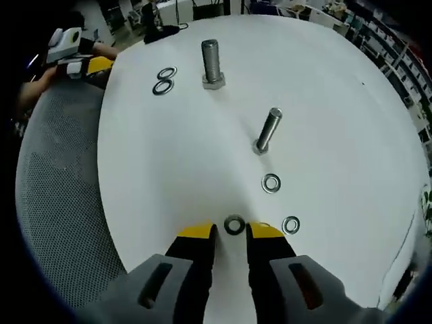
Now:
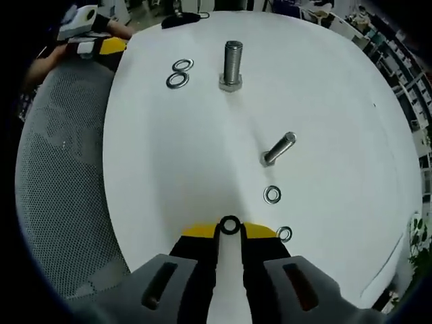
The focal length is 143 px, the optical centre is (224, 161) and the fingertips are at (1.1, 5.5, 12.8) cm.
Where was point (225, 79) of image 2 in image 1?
[207, 78]
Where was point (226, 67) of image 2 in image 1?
[206, 66]
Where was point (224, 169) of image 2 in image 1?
[218, 164]
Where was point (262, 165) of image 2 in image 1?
[255, 153]
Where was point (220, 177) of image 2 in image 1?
[215, 173]
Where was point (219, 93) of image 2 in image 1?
[204, 92]
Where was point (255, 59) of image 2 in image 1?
[236, 57]
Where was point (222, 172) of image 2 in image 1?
[216, 167]
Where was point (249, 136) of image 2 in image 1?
[239, 128]
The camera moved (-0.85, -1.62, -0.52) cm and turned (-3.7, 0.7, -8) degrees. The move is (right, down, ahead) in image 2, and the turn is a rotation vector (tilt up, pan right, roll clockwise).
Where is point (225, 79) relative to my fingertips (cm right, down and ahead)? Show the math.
Same point in image 1: (207, 78)
Lens distortion: too large to triangulate
Depth by eye ~ 16.0 cm
Right of the camera ~ 0.1 cm
Down from the camera ~ -10.4 cm
Offset = (right, down, depth) - fingertips = (0.1, -10.4, 16.0) - (1.1, 5.5, 12.8) = (-1.0, -15.9, 3.2) cm
Would closing now pinch that exact spot? no
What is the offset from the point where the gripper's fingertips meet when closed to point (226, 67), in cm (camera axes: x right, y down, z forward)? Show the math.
Same point in image 1: (206, 66)
Lens distortion: too large to triangulate
Depth by eye ~ 14.2 cm
Right of the camera ~ 0.2 cm
Down from the camera ~ -11.0 cm
Offset = (right, down, depth) - fingertips = (0.2, -11.0, 14.2) - (1.1, 5.5, 12.8) = (-0.9, -16.5, 1.4) cm
Would closing now pinch that exact spot? no
